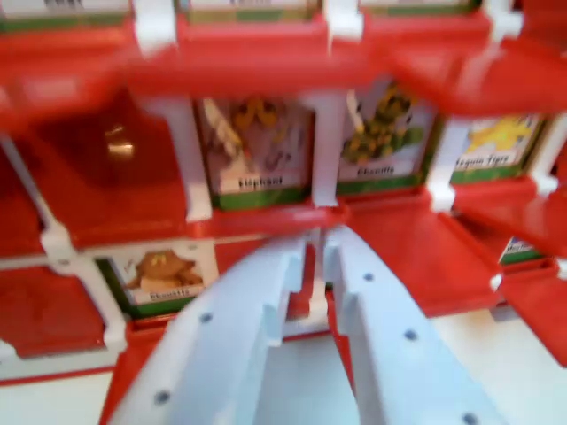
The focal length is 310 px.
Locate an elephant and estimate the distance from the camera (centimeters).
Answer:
(258, 150), 7.2 centimeters

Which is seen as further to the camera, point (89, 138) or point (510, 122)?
point (510, 122)

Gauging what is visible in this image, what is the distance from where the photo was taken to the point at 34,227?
0.218 feet

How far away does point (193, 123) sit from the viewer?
61 millimetres

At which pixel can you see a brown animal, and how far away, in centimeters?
(164, 275), 9.2 centimeters

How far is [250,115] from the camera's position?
67 millimetres

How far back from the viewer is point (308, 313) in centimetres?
10.1

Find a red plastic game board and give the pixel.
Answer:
(266, 62)

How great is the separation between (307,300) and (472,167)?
63mm

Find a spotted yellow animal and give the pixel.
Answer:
[384, 137]

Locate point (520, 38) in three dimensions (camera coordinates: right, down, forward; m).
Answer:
(0.044, -0.031, 0.057)

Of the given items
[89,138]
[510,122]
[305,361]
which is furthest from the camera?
[305,361]

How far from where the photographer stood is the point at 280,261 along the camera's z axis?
0.222 ft

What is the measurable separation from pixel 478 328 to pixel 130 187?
139mm

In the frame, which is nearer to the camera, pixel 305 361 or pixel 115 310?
pixel 115 310

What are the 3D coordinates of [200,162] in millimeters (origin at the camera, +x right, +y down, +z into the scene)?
(-19, -9, 66)

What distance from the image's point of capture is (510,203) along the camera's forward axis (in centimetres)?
8.0

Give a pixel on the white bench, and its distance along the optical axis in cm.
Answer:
(506,354), 12.6 cm

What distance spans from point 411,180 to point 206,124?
56mm

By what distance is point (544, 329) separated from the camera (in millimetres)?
95

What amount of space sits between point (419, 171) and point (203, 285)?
0.07 meters

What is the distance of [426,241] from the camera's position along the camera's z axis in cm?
6.9
